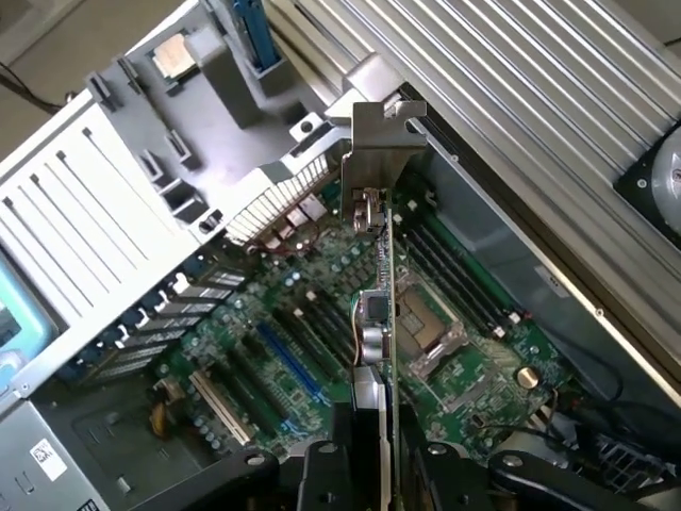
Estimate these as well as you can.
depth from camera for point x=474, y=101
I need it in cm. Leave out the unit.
46.2
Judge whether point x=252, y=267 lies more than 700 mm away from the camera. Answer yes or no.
no
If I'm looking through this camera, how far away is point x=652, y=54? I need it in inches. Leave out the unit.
18.1
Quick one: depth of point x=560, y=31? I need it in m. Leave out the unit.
0.465
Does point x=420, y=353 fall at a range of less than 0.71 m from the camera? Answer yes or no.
yes
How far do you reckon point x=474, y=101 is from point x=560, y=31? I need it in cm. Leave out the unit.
12.8
